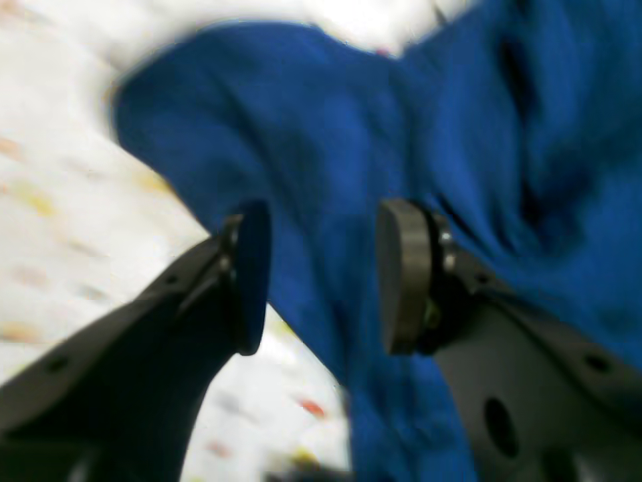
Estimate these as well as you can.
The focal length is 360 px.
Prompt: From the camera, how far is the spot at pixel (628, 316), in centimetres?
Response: 17.4 cm

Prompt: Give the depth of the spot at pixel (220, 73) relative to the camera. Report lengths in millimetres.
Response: 157 mm

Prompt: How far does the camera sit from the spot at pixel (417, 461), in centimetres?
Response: 17.6 cm

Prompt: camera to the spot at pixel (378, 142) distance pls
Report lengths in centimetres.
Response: 16.3 cm

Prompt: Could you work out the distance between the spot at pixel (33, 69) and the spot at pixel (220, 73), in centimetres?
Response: 7.8 cm

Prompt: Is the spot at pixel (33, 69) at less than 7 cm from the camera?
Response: No

